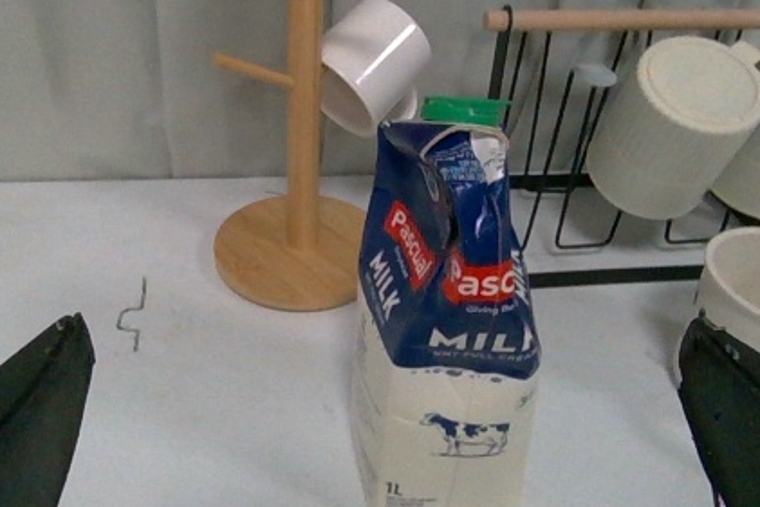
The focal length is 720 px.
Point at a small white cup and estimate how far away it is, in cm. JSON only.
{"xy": [677, 119], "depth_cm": 40.5}
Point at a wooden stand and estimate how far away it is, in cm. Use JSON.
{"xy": [284, 249], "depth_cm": 51.0}
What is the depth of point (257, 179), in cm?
61.4
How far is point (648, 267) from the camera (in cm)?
51.0
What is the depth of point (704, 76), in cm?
42.2
